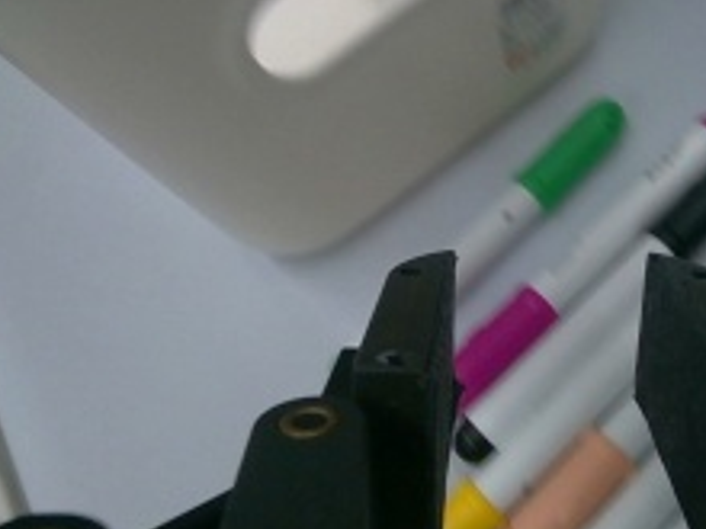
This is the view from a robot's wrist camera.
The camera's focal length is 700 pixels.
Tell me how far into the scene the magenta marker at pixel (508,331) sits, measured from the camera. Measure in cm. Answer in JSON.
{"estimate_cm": 21.2}
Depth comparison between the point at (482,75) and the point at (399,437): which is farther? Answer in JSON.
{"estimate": "point at (482,75)"}
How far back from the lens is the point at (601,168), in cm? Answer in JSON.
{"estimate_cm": 23.8}
